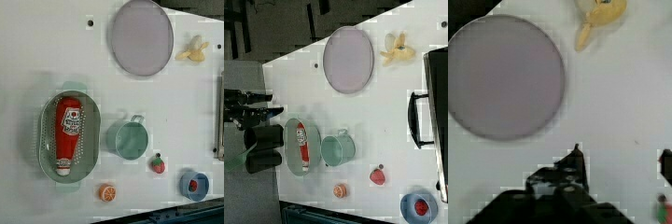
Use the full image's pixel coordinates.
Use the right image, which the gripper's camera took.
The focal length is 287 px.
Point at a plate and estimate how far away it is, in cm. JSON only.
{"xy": [501, 78], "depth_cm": 55.1}
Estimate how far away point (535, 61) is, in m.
0.557
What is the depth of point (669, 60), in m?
0.588
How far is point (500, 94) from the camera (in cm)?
55.4
